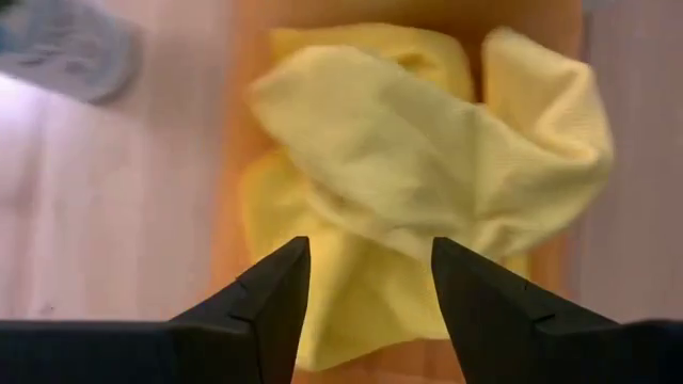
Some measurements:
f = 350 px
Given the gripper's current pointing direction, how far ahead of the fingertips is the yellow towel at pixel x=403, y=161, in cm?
6.2 cm
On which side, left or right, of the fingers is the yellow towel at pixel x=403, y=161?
Right
